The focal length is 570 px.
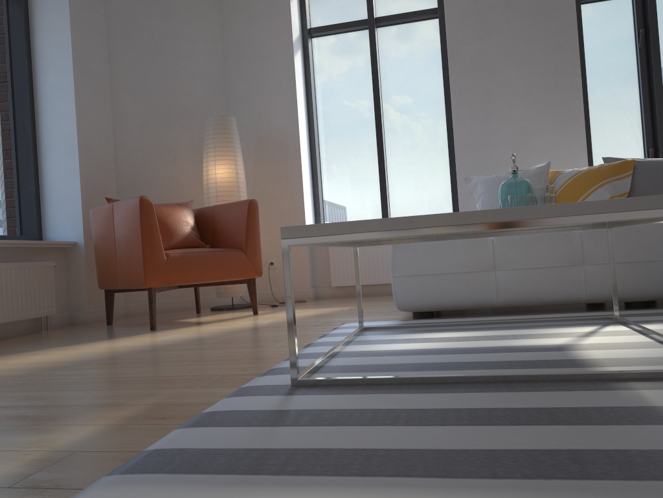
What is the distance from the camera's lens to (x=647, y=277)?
269cm

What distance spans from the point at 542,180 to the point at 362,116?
223 centimetres

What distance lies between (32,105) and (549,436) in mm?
4329

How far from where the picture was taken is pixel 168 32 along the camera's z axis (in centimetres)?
487

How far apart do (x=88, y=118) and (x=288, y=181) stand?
5.42ft

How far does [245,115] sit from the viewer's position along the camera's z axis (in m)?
5.09

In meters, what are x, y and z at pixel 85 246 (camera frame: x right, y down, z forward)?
(-1.78, -0.02, 4.15)

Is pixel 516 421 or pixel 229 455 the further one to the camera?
pixel 516 421

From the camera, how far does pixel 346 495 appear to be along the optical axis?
82cm

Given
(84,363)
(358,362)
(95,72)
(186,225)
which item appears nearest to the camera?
(358,362)

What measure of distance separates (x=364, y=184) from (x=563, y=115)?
1.78 metres

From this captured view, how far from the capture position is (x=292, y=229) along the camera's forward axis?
155 cm

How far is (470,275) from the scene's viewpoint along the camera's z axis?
9.41 ft

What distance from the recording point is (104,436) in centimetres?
125

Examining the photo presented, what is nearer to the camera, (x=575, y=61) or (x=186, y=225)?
(x=186, y=225)

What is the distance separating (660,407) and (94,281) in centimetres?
391

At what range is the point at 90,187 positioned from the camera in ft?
14.0

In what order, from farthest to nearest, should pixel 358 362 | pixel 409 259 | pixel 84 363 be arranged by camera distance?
1. pixel 409 259
2. pixel 84 363
3. pixel 358 362

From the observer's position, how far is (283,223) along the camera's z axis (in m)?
5.00

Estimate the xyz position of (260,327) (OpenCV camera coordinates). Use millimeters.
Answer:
(-387, 429, 3133)

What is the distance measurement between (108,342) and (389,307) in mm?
1768

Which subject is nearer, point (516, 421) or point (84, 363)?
point (516, 421)

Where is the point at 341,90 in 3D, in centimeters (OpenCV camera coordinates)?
(9, -148, 537)
